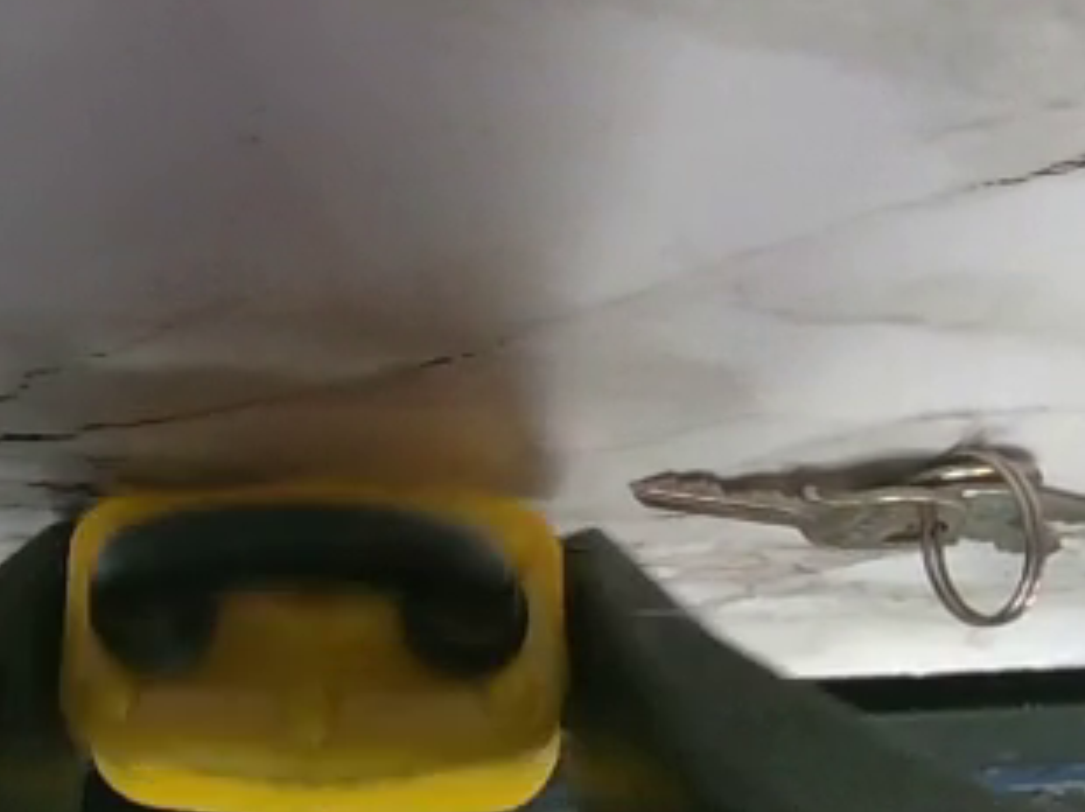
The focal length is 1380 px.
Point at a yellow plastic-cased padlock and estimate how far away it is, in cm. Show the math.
Position in the image: (313, 722)
Endpoints: (64, 656), (565, 656)
Span in the image = 565 − 64 = 501 px
True span ≈ 4.7 cm
Depth = focal length × true span ÷ span in the image = 1380 × 4.7 ÷ 501 = 12.9 cm
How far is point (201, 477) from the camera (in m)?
0.14
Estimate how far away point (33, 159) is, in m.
0.09
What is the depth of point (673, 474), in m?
0.15
